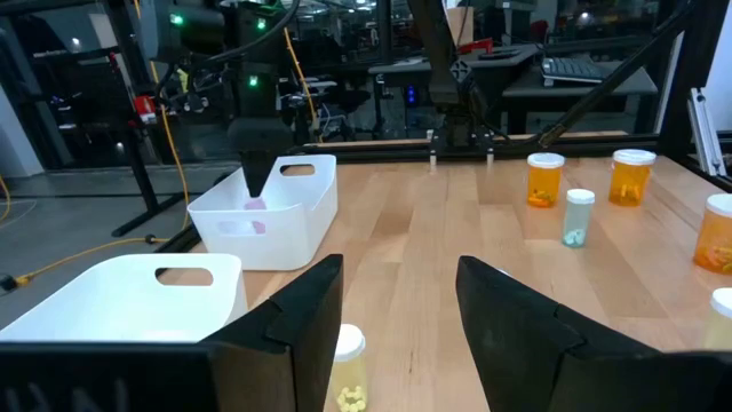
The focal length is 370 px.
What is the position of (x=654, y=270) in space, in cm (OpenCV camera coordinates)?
(29.1, 6.2, 37.3)

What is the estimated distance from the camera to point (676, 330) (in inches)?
11.87

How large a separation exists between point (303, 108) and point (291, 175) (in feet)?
5.286

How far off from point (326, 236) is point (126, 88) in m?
2.244

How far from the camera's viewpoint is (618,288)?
1.158 feet

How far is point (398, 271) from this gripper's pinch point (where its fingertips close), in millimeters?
311

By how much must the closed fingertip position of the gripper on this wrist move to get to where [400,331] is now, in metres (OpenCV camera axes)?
(0.018, 0.090, 0.222)

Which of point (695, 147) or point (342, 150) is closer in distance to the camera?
point (695, 147)

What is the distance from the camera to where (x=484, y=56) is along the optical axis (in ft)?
3.617

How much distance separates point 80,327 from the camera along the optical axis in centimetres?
29.4

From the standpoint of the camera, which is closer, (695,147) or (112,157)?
(695,147)

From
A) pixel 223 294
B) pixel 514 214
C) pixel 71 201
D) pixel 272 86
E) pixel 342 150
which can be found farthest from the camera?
pixel 71 201

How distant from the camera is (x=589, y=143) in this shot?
27.39 inches

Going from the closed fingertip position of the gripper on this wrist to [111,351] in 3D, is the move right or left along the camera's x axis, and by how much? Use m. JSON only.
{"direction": "left", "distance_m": 0.034}

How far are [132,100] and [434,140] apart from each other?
2.163 m

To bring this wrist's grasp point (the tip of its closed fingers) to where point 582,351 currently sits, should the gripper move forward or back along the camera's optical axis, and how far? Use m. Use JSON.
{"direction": "back", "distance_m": 0.053}

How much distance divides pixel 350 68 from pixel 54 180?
3.368 metres

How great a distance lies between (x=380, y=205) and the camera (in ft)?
1.924

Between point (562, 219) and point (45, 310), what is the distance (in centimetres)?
54.3

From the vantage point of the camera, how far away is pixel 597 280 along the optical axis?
36.7 centimetres

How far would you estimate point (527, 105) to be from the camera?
1.012 meters

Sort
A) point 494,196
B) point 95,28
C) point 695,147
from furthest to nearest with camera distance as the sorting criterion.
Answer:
point 95,28
point 695,147
point 494,196

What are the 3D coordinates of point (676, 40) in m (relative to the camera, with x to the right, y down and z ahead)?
(0.518, -0.285, 0.618)

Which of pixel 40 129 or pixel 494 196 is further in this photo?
pixel 40 129

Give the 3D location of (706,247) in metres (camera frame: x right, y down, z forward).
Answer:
(0.335, 0.038, 0.364)

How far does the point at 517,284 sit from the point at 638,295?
343 millimetres

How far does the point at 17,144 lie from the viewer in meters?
3.538
